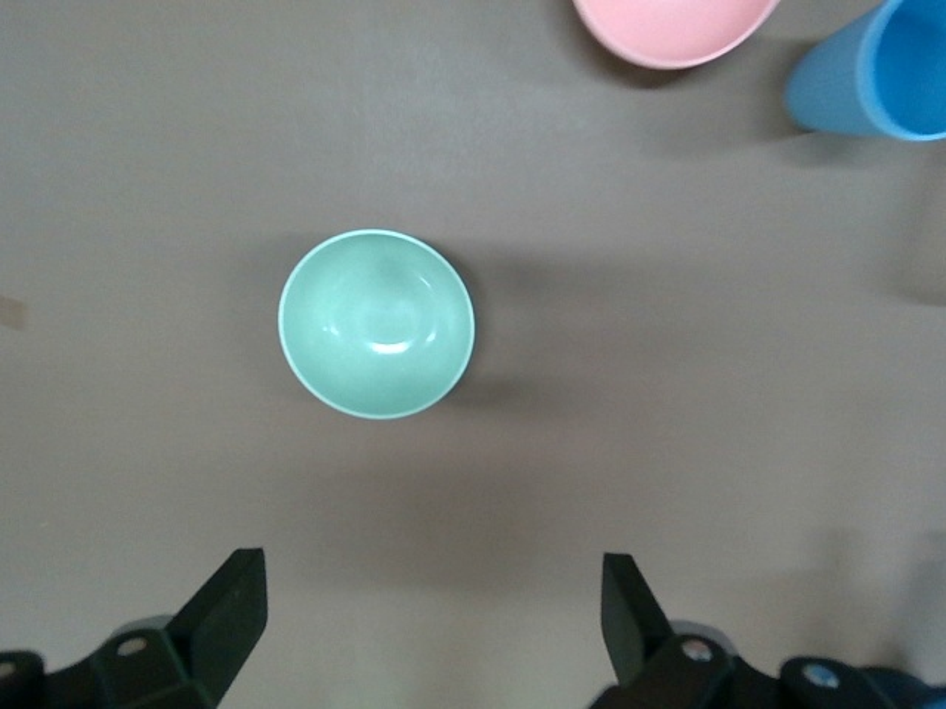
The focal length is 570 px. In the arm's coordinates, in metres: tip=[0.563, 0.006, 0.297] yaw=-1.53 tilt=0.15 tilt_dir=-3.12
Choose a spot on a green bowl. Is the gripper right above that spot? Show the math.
Green bowl: at (376, 309)
Going straight down, the gripper lands at: (458, 343)
Offset right in the image: about -0.063 m
Offset up in the image: about 0.021 m
Image right, in the arm's axes = (cos(yaw), sin(yaw)) = (cos(-1.53), sin(-1.53)) = (0.041, -0.999)
Image up, in the arm's axes = (-sin(yaw), cos(yaw)) = (0.999, 0.041)
Move = offset right * image right + offset up * image up = -0.063 * (0.041, -0.999) + 0.021 * (0.999, 0.041) = (0.018, 0.064) m
New position = tip + move = (0.563, 0.006) + (0.018, 0.064) = (0.581, 0.070) m
Distance to move = sqrt(0.018^2 + 0.064^2) = 0.066 m
Lined up (within 0.02 m)? 0.066 >= 0.02, so no
